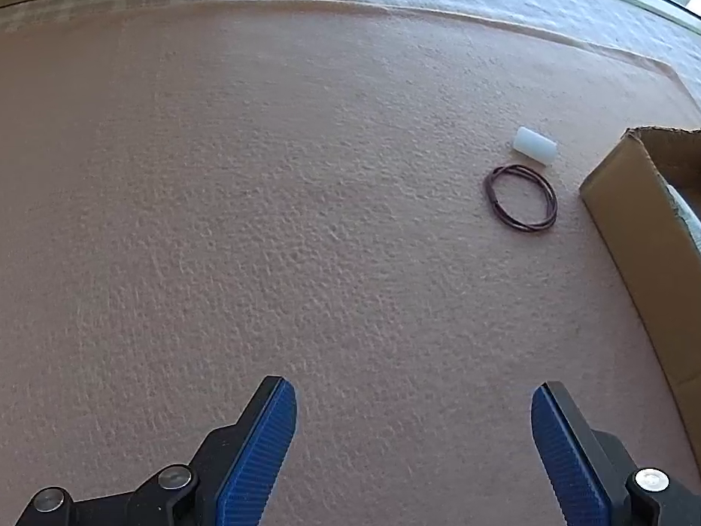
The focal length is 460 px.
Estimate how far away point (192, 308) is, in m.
0.186
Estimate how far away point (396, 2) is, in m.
0.363
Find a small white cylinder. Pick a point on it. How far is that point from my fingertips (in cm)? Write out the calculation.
Where the fingertips would meet: pixel (412, 384), depth ≈ 13.1 cm
Small white cylinder: pixel (526, 141), depth ≈ 29.9 cm
Ahead = object depth − fingertip depth = 29.9 − 13.1 = 16.8 cm
Right of the fingertips ≈ 7.6 cm
Down from the fingertips ≈ -11.7 cm
Distance = √(ahead² + right² + down²) = √(16.8² + 7.6² + (-11.7)²) = 21.8 cm
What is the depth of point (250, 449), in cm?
8.4
